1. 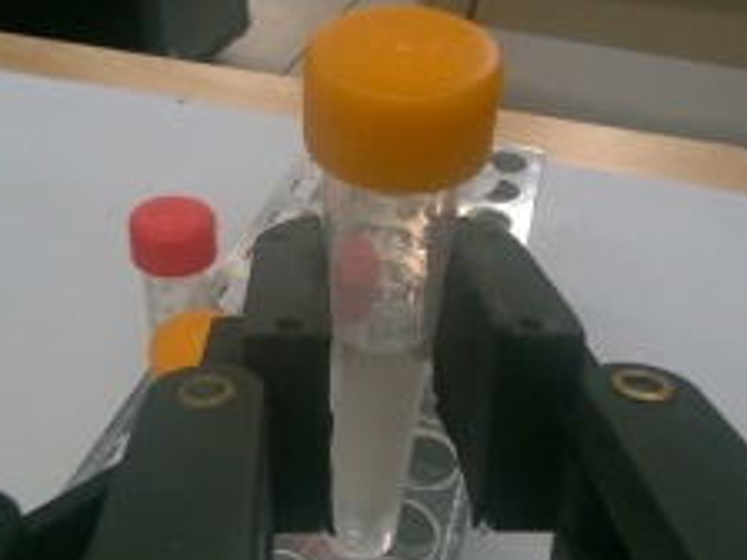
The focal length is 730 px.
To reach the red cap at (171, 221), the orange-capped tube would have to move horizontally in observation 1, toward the left.
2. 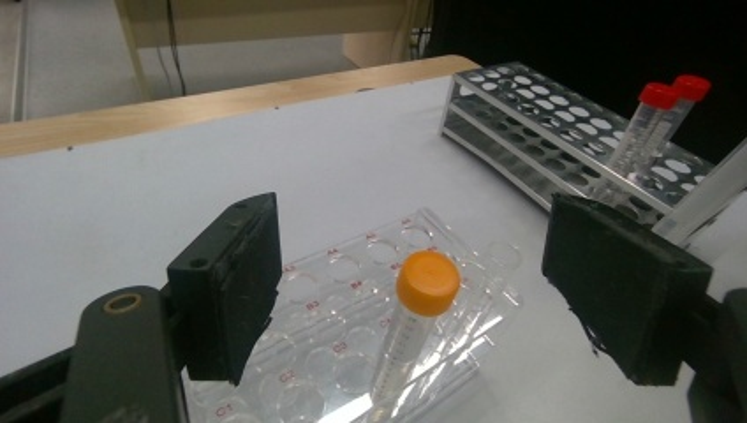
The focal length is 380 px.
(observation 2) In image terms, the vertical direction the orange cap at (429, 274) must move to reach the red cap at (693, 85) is up.
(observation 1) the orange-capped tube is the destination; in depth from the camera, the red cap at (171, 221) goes closer
